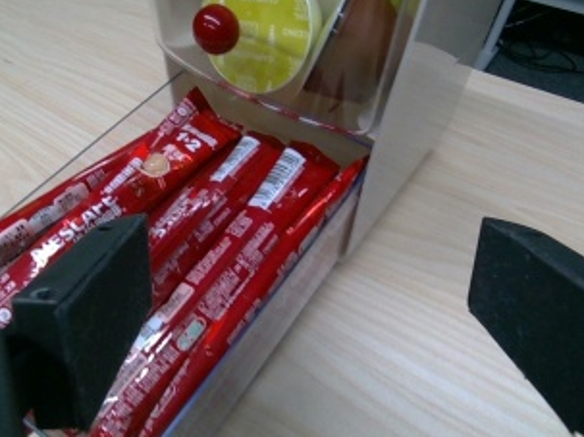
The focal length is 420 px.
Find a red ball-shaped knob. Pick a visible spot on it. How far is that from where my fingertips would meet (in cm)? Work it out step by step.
Where the fingertips would meet: pixel (302, 230), depth ≈ 11.2 cm
Red ball-shaped knob: pixel (214, 20), depth ≈ 14.8 cm
Ahead = object depth − fingertip depth = 14.8 − 11.2 = 3.6 cm
Right of the fingertips ≈ -2.8 cm
Down from the fingertips ≈ -7.2 cm
Distance = √(ahead² + right² + down²) = √(3.6² + (-2.8)² + (-7.2)²) = 8.5 cm
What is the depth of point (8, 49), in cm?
40.3
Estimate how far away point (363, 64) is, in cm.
14.9
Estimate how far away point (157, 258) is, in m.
0.159
